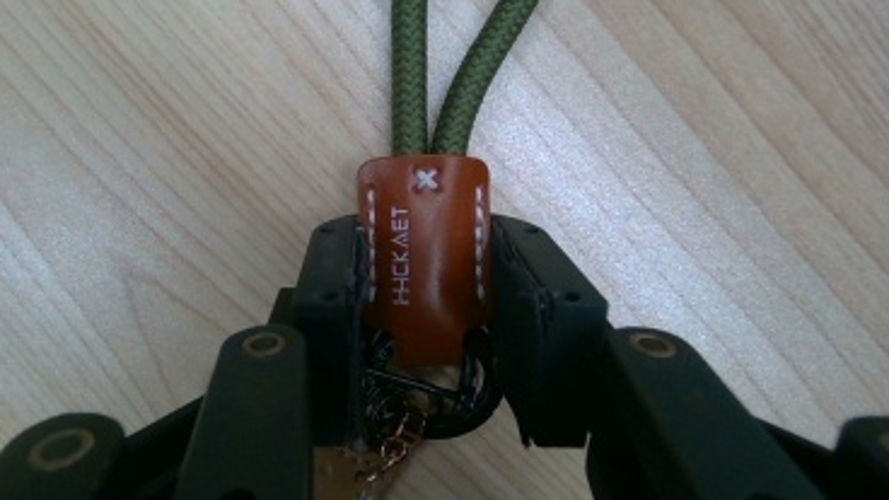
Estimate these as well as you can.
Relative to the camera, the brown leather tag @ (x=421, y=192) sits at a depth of 3 in.
